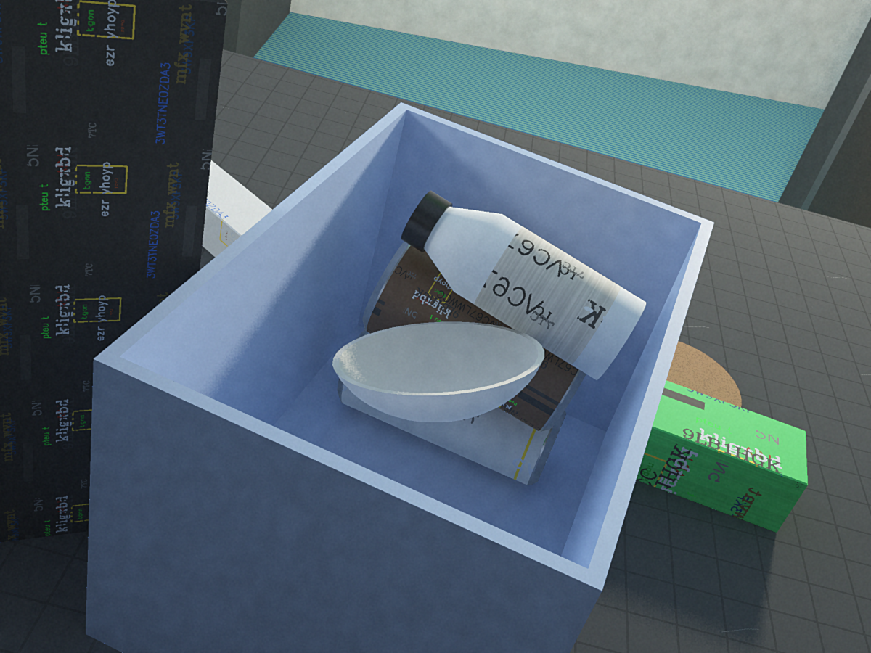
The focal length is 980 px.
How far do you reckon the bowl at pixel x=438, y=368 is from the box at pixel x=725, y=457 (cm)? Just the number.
20.7
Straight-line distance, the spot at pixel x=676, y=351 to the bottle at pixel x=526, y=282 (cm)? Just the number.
30.6
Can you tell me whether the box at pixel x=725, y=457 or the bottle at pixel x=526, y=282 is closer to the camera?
bottle
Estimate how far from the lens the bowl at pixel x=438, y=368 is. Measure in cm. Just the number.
51.5
